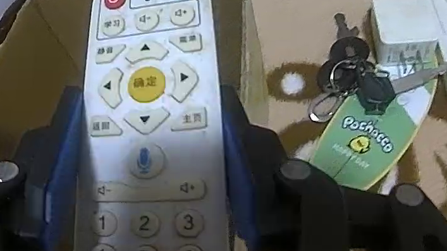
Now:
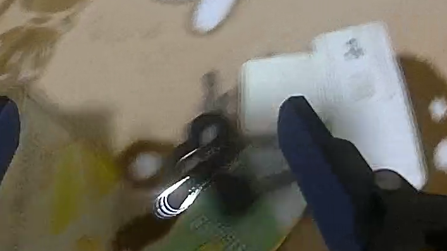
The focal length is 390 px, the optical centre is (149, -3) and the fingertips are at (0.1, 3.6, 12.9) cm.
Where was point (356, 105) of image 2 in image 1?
out of view
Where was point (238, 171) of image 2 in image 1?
[382, 74]
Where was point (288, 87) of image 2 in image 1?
[408, 15]
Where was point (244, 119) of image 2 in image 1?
[377, 38]
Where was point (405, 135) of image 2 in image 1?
out of view
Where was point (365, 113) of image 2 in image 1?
out of view
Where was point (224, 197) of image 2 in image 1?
[365, 101]
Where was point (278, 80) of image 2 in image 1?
[399, 11]
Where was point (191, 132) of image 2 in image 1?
[332, 53]
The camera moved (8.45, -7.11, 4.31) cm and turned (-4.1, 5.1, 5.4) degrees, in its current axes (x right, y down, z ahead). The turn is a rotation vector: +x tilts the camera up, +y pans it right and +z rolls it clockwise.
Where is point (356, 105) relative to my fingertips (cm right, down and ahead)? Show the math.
In image 1: out of view, so can't triangulate
Estimated depth ~ 18.8 cm
Right of the camera ~ 11.5 cm
Down from the camera ~ 6.0 cm
From the fingertips = (right, down, depth) - fingertips = (11.5, 6.0, 18.8) - (0.1, 3.6, 12.9) = (11.4, 2.4, 5.9) cm
Would closing now pinch that exact spot? no
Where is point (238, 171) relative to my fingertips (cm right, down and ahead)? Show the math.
In image 1: (382, 74)
Lens distortion: large, but it mostly cancels out here
Corrected for the turn = (382, 74) rotated by (4.1, -5.1, -5.4) degrees = (340, 23)
Shift in y = 23 - 171 = -148 px
Pixels from centre = 23 - (-3) = 26 px
Depth = (focal length * move down - pixels from centre * move ahead) / shift = (390 * (-7.11) - 26 * 4.31) / (-148) = (-2772.9 - 112.06) / (-148) = -2884.96 / (-148) = 19.5 cm
Right of the camera ~ 4.9 cm
Down from the camera ~ 9.6 cm
From the fingertips = (right, down, depth) - fingertips = (4.9, 9.6, 19.5) - (0.1, 3.6, 12.9) = (4.8, 6.0, 6.6) cm
Would closing now pinch that exact spot? no
